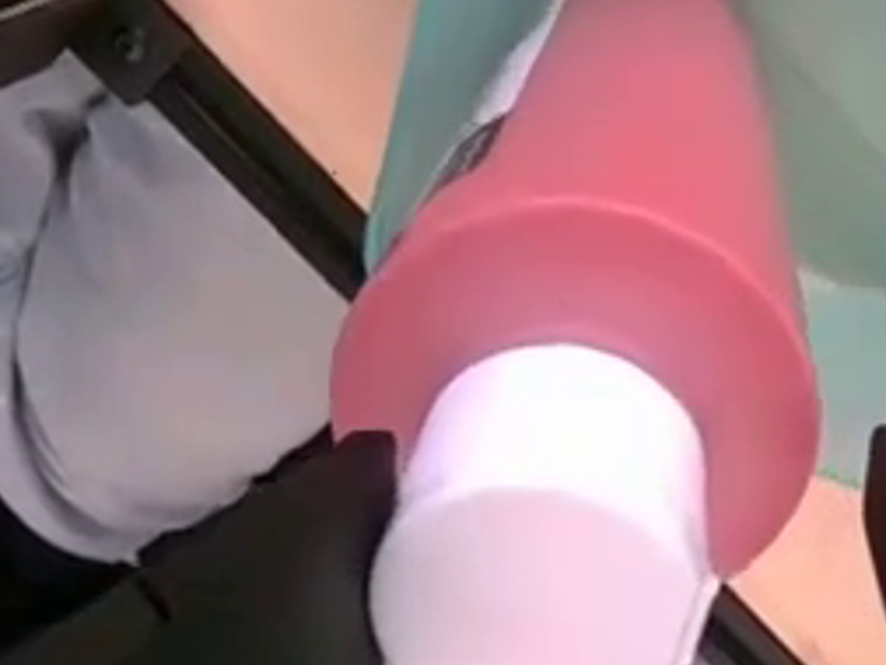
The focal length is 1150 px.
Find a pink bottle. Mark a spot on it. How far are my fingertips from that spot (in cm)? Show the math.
Where the fingertips would meet: pixel (660, 492), depth ≈ 10.9 cm
Pink bottle: pixel (576, 365), depth ≈ 10.5 cm
Ahead = object depth - fingertip depth = 10.5 - 10.9 = -0.4 cm
Right of the fingertips ≈ -0.8 cm
Down from the fingertips ≈ -1.2 cm
Total distance = sqrt(ahead^2 + right^2 + down^2) = sqrt((-0.4)^2 + (-0.8)^2 + (-1.2)^2) = 1.5 cm
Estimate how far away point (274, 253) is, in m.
0.405
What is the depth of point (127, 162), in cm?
40.1
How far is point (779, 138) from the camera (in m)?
0.237
